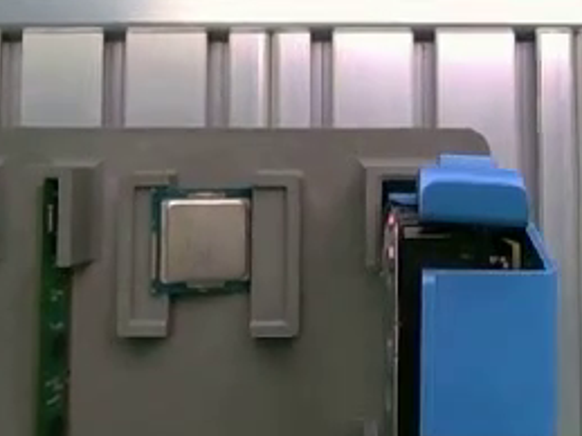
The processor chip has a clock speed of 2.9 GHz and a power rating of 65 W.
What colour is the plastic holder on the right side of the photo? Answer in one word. Blue
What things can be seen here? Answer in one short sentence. A processor chip in a grey fixture, part of a green circuit board, a blue plastic holder with a dark part in it, and a ridged metal surface.
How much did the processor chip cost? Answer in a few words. The photo can't tell me.
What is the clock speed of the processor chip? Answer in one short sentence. The processor chip's clock speed is 2.9 GHz.
which one closer to camera, the green memory stick at (48, 344) or the blue carrier at (479, 331)? The blue carrier
Please estimate how far the processor chip at (203, 237) lies from the blue carrier at (479, 331). 21.1 cm
